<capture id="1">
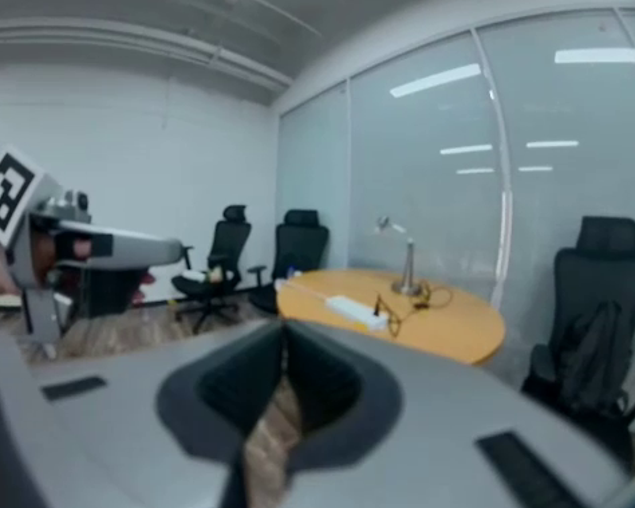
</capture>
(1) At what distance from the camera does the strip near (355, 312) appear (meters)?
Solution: 0.710
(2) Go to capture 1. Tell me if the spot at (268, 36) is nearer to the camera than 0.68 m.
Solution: No
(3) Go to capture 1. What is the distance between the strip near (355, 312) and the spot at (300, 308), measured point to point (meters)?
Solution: 0.198
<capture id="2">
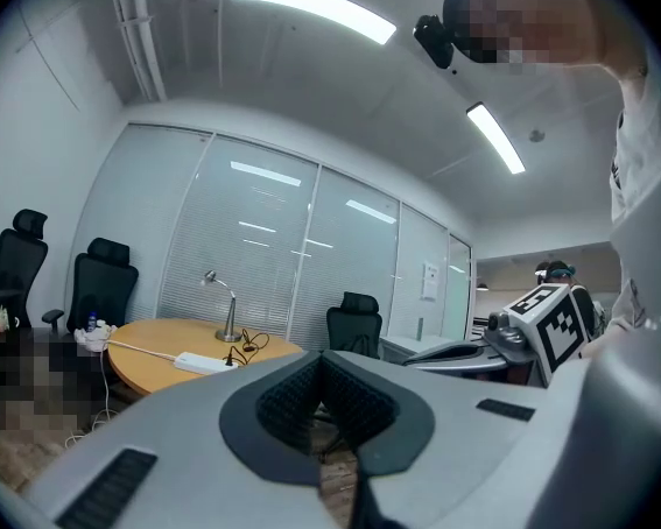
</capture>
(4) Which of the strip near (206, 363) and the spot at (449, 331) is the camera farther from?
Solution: spot at (449, 331)
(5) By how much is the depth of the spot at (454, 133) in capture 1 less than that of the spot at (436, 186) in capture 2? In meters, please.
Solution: 1.518
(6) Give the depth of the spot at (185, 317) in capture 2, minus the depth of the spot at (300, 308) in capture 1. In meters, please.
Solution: 0.327
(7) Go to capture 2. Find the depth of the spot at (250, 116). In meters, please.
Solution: 1.413
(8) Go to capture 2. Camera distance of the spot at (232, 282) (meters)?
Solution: 1.259
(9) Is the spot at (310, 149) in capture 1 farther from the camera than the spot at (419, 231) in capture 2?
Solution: No
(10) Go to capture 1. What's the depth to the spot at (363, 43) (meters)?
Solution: 1.234
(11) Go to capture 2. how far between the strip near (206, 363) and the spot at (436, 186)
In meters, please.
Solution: 3.417
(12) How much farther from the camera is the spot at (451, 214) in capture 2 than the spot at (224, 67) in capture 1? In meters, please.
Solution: 1.199
